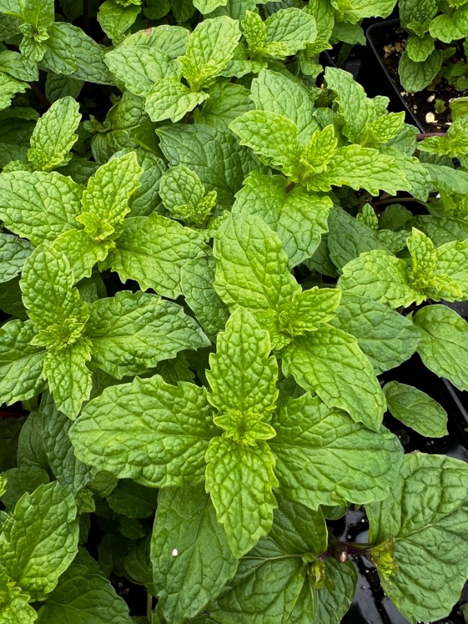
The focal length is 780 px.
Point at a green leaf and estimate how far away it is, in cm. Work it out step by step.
Pixel: (146, 432)
Opposite edges: (70, 433), (215, 430)
Size in pixels = √((215 − 70)² + (433 − 430)²) = 145 px
Actual size ≈ 4.9 cm
Distance = focal length × actual size / size in pixels = 780 × 4.9 / 145 = 26.4 cm
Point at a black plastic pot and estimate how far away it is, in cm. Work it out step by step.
Pixel: (381, 75)
Opposite edges: (369, 26), (421, 132)
Size in pixels = √((421 − 369)² + (132 − 26)²) = 118 px
Actual size ≈ 6.9 cm
Distance = focal length × actual size / size in pixels = 780 × 6.9 / 118 = 45.6 cm
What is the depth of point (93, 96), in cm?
41.4
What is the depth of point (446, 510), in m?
0.293
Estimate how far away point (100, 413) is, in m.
0.261
